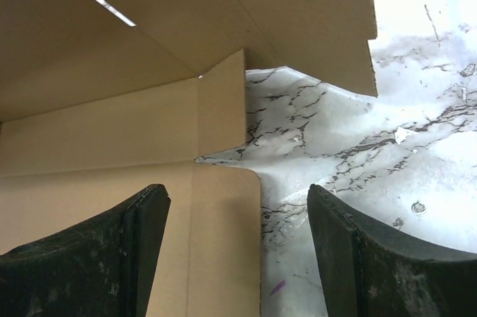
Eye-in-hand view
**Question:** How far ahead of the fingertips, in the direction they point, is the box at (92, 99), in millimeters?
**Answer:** Roughly 124 mm.

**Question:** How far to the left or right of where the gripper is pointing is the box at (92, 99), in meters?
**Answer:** Roughly 0.128 m left.

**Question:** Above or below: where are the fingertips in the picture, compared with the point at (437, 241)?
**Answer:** The fingertips appear above the point at (437, 241) in the picture.

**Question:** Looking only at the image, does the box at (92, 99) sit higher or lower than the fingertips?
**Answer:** The box at (92, 99) is higher in the image.

